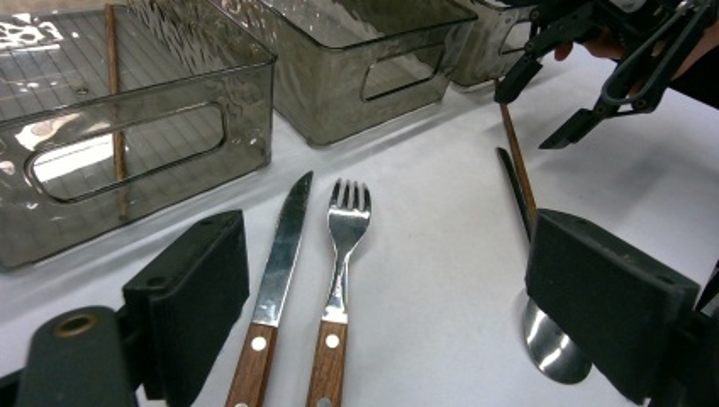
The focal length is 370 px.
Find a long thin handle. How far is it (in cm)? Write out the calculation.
Pixel: (248, 385)
Edges: (237, 363), (268, 371)
Size in the image = √((268 − 237)² + (371 − 363)²) = 32 px
True size ≈ 1.4 cm
Distance = focal length × true size ÷ size in the image = 370 × 1.4 ÷ 32 = 16.2 cm
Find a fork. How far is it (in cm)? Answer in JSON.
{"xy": [350, 206], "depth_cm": 22.1}
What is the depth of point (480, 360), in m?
0.185
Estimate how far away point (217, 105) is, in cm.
18.4
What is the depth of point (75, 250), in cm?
18.4
